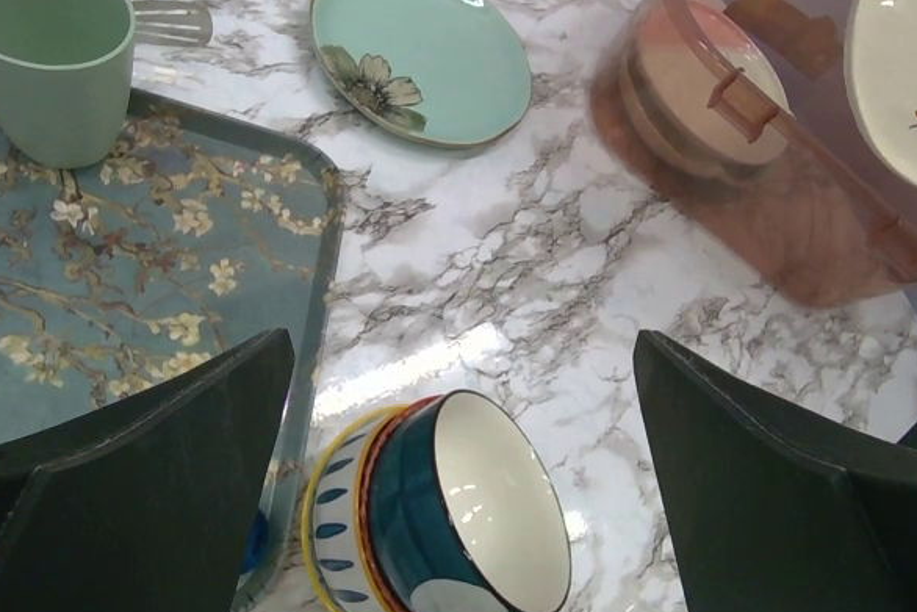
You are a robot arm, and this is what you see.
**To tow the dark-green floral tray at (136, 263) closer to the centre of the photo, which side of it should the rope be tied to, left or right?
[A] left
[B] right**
[B] right

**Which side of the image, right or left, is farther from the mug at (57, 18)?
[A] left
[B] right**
[B] right

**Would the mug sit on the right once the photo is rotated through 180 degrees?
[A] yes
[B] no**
[A] yes

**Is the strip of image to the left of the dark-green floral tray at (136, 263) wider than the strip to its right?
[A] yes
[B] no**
[B] no

